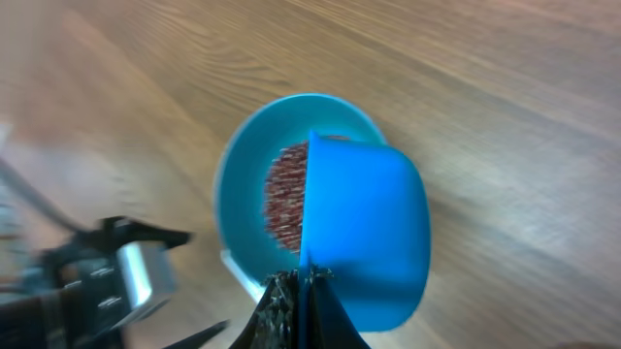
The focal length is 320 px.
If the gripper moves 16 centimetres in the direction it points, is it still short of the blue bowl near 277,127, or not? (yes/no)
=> Yes
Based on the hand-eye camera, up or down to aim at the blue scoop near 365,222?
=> Up
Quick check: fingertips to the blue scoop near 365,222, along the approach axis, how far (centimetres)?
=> 1.0 centimetres
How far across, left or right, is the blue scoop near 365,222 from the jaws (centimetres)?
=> Right: 1.8 centimetres
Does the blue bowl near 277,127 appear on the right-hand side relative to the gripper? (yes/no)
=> No
